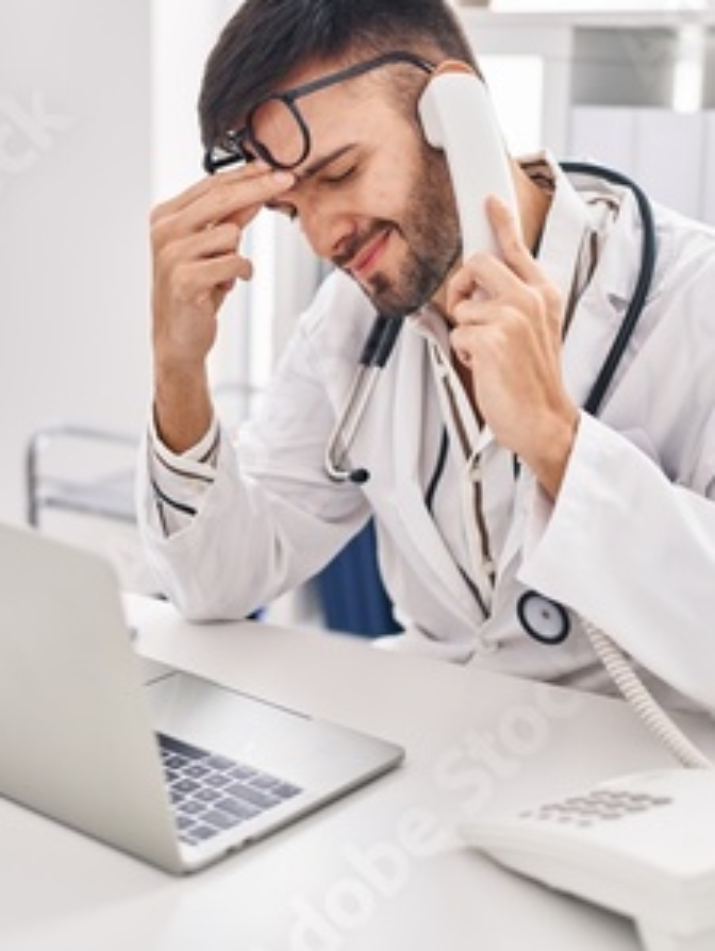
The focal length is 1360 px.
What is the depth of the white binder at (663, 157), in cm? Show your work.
Edges: (689, 112), (683, 214)
Actual size ≈ 13.5 cm
Size in the image = √((689 - 683)² + (214 - 112)²) = 102 px
Distance = focal length · actual size / size in the image = 1360 · 13.5 / 102 = 180.0 cm
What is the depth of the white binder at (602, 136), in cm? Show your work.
Edges: (627, 108), (627, 174)
Actual size ≈ 9.1 cm
Size in the image = 174 - 108 = 66 px
Distance = focal length · actual size / size in the image = 1360 · 9.1 / 66 = 187.5 cm
